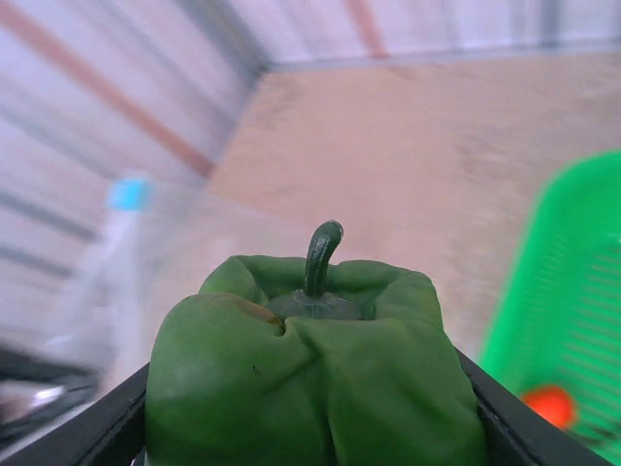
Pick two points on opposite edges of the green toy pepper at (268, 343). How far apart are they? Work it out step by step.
Actual span ≈ 5.9 cm
Edges: (155, 343), (450, 343)
Span in pixels = 450 − 155 = 295 px
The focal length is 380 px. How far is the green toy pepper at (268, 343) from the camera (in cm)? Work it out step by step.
Distance from the camera = focal length × actual span ÷ span in pixels = 380 × 5.9 ÷ 295 = 7.6 cm
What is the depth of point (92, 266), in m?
0.68
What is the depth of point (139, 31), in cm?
65.0
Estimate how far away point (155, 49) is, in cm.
68.0
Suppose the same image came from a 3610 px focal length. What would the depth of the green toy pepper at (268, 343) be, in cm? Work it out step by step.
Distance from the camera = focal length × actual span ÷ span in pixels = 3610 × 5.9 ÷ 295 = 72.2 cm
